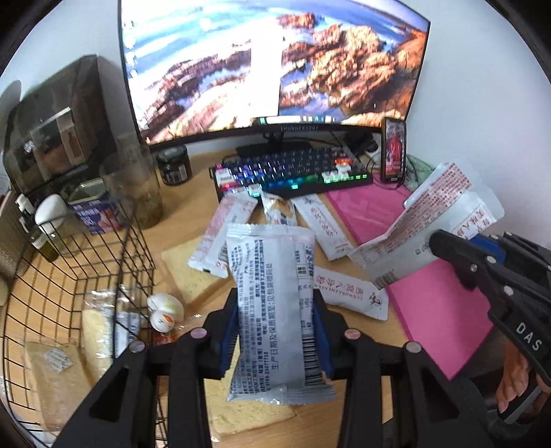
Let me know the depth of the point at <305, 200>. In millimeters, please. Its depth is about 365 mm.
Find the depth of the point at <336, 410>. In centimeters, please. Around 16.3 cm.
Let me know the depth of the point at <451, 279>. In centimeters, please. Maybe 26.8 cm.
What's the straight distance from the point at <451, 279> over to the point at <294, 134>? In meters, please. Approximately 0.498 m.
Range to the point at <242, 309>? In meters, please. Its depth is about 0.105 m.
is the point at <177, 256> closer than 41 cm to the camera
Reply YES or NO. YES.
